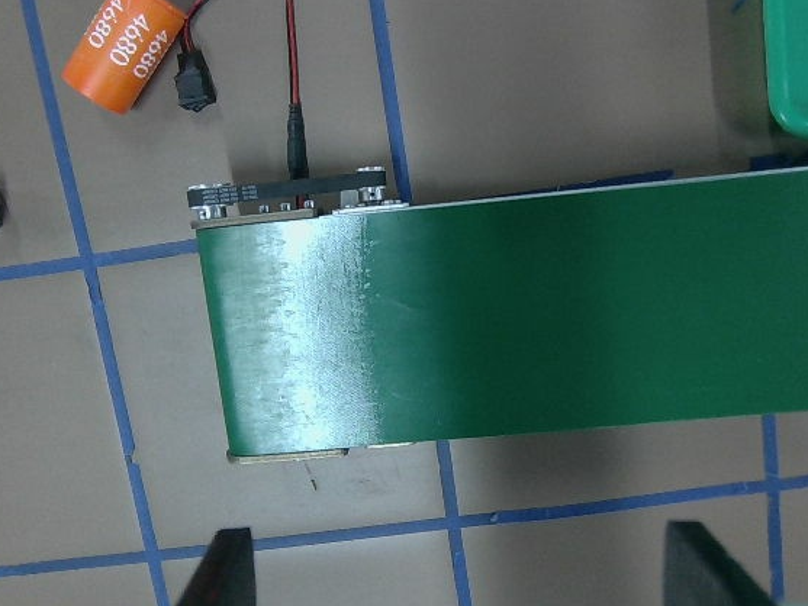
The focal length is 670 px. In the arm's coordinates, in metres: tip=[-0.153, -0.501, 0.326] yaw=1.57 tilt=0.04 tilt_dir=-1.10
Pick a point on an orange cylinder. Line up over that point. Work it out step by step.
Orange cylinder: at (134, 26)
Where the gripper would land: (441, 334)
Offset right in the image ≈ -0.191 m
Offset up in the image ≈ 0.197 m
Image right, in the arm's axes = (cos(yaw), sin(yaw)) = (cos(1.57), sin(1.57)) = (0.001, 1.000)
Image up, in the arm's axes = (-sin(yaw), cos(yaw)) = (-1.000, 0.001)
Move = offset right × image right + offset up × image up = -0.191 × (0.001, 1.000) + 0.197 × (-1.000, 0.001) = (-0.197, -0.191) m
New position = tip + move = (-0.153, -0.501) + (-0.197, -0.191) = (-0.350, -0.692) m
Length of the move = √((-0.197)² + (-0.191)²) = 0.274 m
Lined up before the move (within 0.02 m)? 0.274 ≥ 0.02, so no
